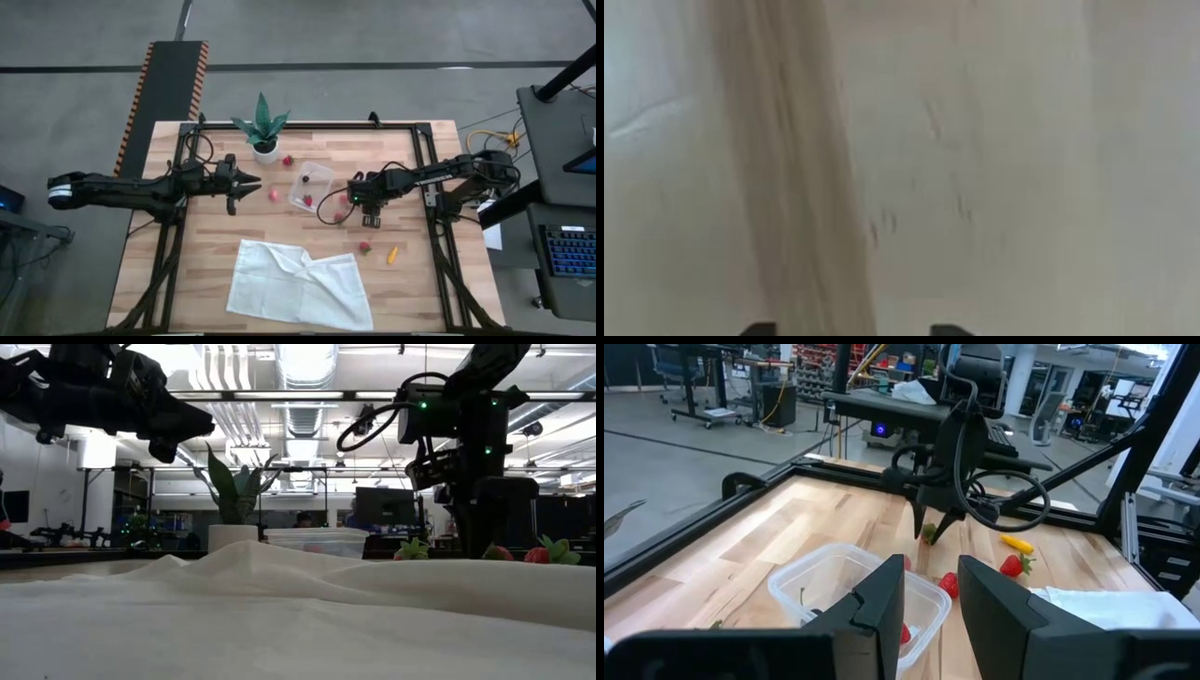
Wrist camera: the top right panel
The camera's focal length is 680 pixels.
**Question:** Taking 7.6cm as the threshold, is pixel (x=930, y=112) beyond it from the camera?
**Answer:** yes

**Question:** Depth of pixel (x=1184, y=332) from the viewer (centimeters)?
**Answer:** approximately 14.2cm

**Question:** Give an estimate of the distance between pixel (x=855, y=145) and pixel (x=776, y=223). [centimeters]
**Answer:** approximately 1.9cm

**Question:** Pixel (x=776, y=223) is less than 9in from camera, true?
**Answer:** yes

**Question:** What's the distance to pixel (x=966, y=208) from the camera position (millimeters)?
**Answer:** approximately 125mm

